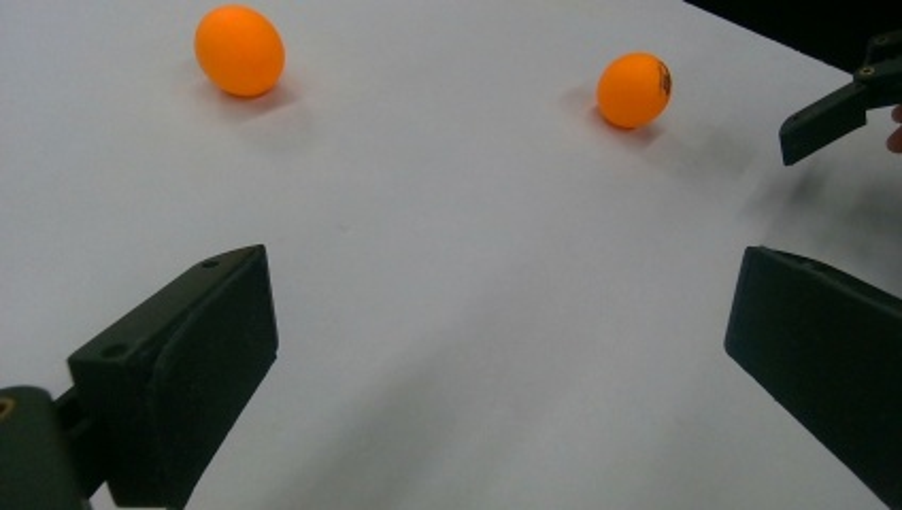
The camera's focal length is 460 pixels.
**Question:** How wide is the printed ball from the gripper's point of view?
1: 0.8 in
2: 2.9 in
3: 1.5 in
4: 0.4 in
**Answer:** 3

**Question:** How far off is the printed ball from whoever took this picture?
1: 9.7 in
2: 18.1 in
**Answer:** 1

